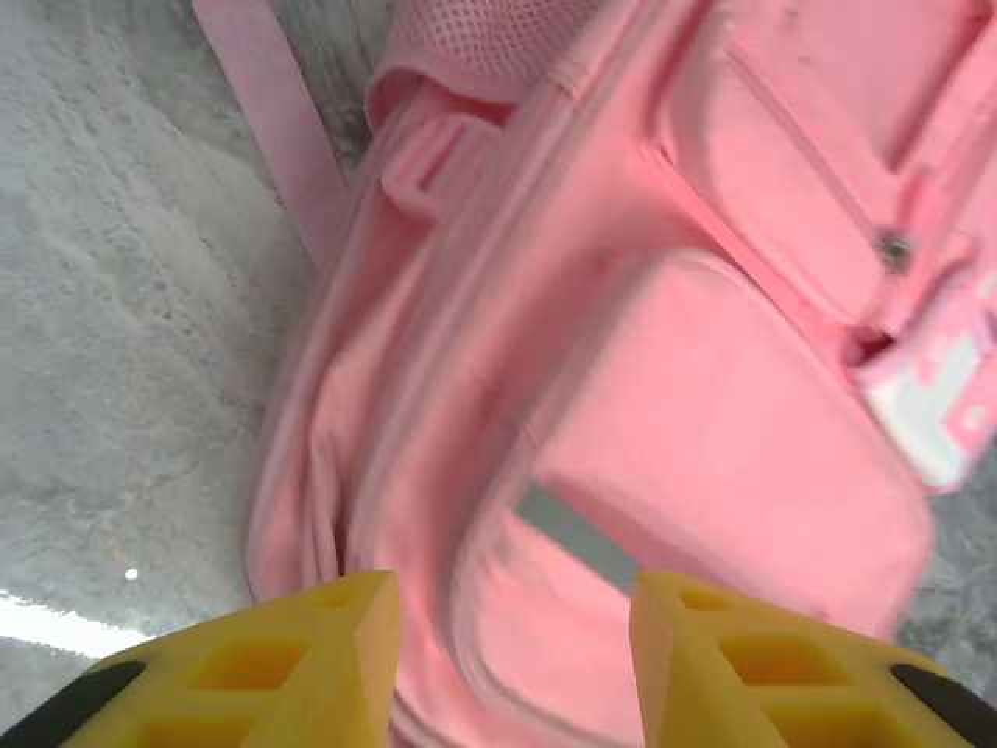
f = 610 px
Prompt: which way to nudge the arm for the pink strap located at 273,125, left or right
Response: left

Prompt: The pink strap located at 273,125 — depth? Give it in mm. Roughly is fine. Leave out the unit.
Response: 220

